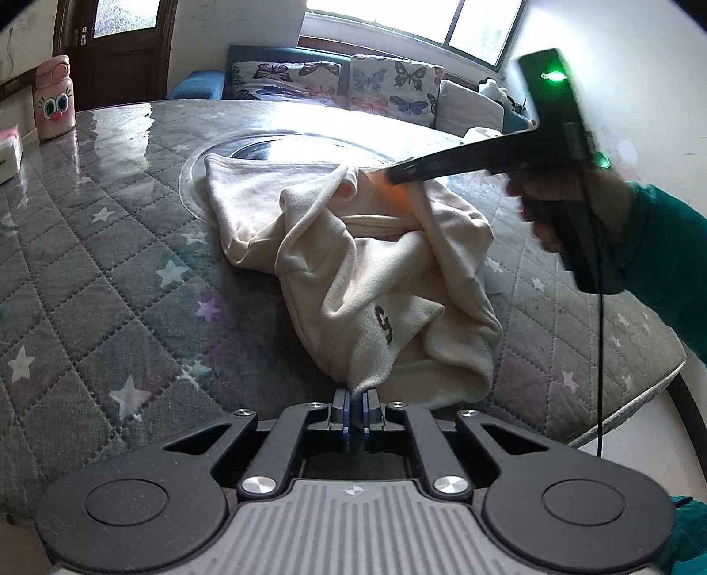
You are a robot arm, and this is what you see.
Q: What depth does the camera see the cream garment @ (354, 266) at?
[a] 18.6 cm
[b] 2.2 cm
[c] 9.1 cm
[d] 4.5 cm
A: a
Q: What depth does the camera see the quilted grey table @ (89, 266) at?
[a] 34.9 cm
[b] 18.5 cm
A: b
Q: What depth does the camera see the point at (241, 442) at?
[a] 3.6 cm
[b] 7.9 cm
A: b
